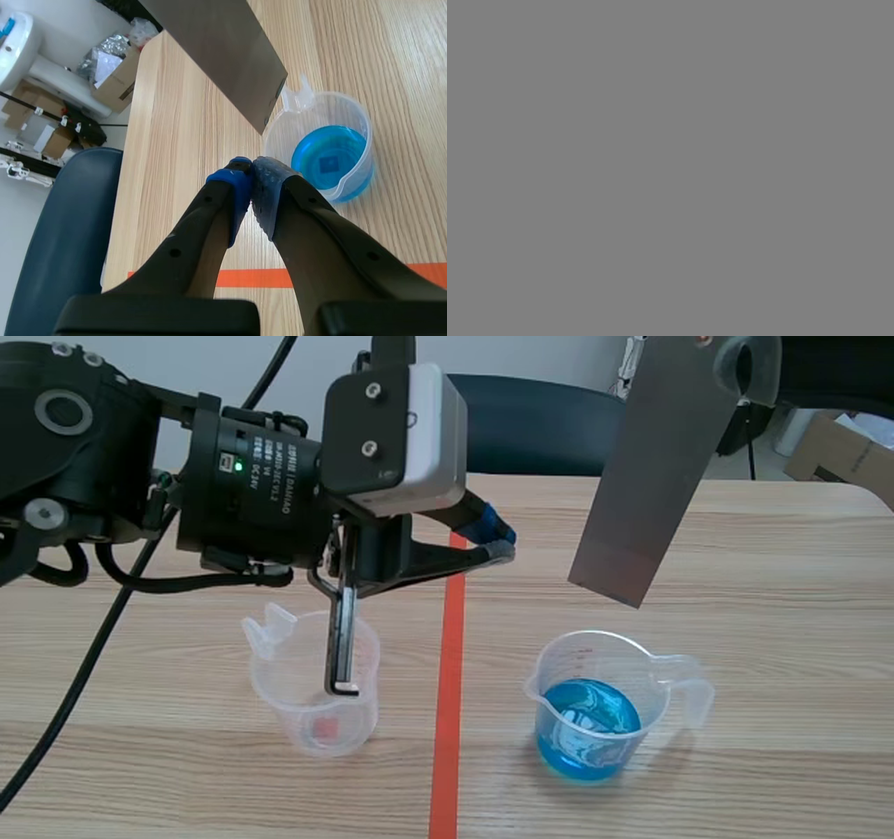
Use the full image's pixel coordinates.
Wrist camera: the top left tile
the surface at (152, 113) camera range ... 54.6 cm
the surface at (71, 280) camera depth ... 50.2 cm
nearest pick (the surface at (417, 31), the surface at (267, 171)) ... The surface at (267, 171)
farther from lens, the surface at (338, 276) or the surface at (104, 37) ... The surface at (104, 37)
the surface at (369, 109) depth ... 30.4 cm
